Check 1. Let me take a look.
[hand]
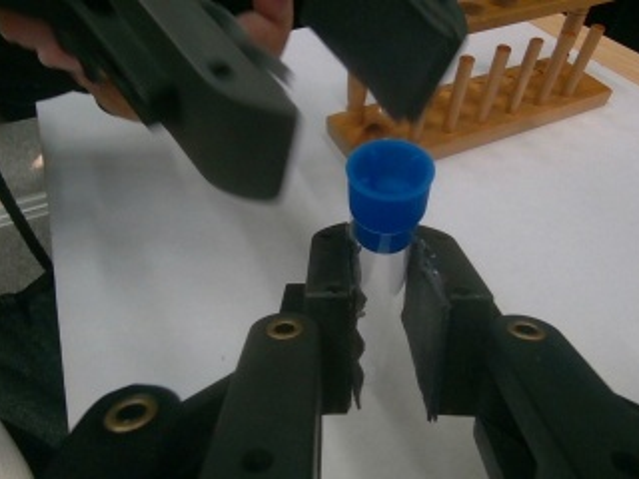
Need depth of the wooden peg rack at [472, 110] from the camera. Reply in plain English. The scene depth at the wooden peg rack at [472, 110] is 33.8 cm.
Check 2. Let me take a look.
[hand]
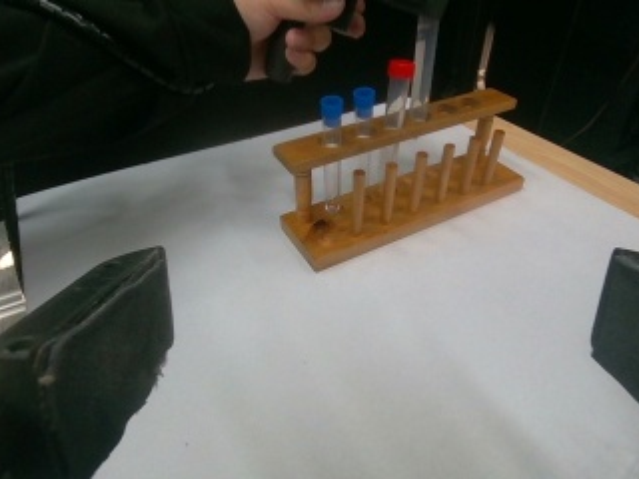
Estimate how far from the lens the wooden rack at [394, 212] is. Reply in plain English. From the lens, the wooden rack at [394, 212] is about 38.6 cm away.
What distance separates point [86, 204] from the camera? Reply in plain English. The distance from the camera to point [86, 204] is 44.1 cm.
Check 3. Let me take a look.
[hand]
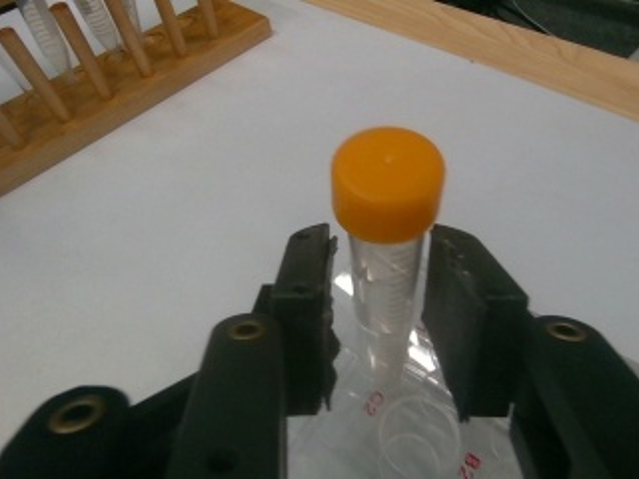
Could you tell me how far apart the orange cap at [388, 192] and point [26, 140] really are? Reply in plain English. The actual distance between the orange cap at [388, 192] and point [26, 140] is close to 28.4 cm.
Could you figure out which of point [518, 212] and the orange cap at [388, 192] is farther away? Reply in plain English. Between the orange cap at [388, 192] and point [518, 212], the one that lies farther from the camera is point [518, 212].
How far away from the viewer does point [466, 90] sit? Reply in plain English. The distance from the camera to point [466, 90] is 27.8 cm.
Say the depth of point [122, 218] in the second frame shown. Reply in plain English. The depth of point [122, 218] in the second frame shown is 42.1 cm.
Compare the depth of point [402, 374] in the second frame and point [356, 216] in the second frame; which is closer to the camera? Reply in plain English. Weighing point [402, 374] in the second frame against point [356, 216] in the second frame for camera distance, the nearer is point [402, 374] in the second frame.
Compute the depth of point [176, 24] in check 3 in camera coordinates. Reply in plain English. The depth of point [176, 24] in check 3 is 29.6 cm.
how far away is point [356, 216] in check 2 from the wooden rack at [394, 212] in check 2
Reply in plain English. In the real scene, the wooden rack at [394, 212] in check 2 and point [356, 216] in check 2 are separated by 4.9 cm, point to point.
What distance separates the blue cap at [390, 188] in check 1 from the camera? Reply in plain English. In camera coordinates, the blue cap at [390, 188] in check 1 has a depth of 6.9 cm.
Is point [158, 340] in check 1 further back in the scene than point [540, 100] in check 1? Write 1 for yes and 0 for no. 0
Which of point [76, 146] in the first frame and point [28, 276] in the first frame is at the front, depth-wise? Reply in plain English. For point [76, 146] in the first frame versus point [28, 276] in the first frame, closer to the camera is point [76, 146] in the first frame.
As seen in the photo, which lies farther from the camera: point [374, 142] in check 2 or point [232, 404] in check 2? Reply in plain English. Looking at point [374, 142] in check 2 and point [232, 404] in check 2, the one further back is point [374, 142] in check 2.
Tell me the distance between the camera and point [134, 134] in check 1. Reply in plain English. Measured from the camera, point [134, 134] in check 1 is 35.5 cm away.
